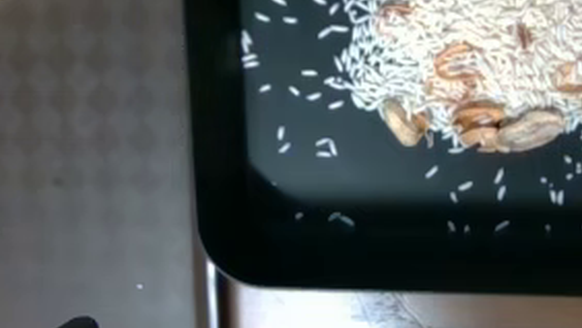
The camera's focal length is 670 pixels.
depth margin the spot at column 23, row 207 over the spot at column 393, row 273: 5.2 centimeters
the spot at column 393, row 273 → the spot at column 527, row 308 length: 6.7 centimeters
distance from camera to the black tray at pixel column 205, row 71: 26.2 centimeters
the spot at column 500, row 62 distance from lens: 25.7 centimeters
